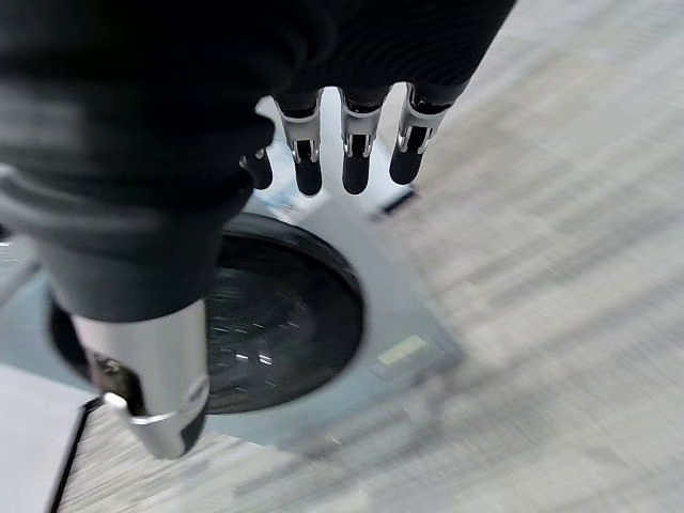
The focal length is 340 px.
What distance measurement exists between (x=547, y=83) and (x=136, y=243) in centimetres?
133.7

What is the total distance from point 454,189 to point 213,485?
3.623 feet

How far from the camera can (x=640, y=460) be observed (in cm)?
48.3

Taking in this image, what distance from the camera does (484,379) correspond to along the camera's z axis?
668mm

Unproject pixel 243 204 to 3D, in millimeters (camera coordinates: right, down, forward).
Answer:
(-17, -14, 71)

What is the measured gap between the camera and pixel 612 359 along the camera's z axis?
56.8cm

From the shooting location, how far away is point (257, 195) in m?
0.355

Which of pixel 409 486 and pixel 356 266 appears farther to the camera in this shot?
pixel 409 486

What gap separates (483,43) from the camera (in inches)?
2.92

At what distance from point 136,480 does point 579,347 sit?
1386mm

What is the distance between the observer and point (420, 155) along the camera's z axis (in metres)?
0.159

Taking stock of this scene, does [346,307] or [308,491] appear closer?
[346,307]

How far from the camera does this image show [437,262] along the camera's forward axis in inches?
35.58

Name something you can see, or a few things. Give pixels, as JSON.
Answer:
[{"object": "door", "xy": [277, 322]}]

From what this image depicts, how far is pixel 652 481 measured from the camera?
0.463 m

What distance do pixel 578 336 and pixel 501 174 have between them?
0.506 meters

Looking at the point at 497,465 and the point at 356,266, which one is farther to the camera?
the point at 497,465

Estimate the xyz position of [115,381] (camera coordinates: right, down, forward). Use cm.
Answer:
(-4.4, 2.3, 7.1)
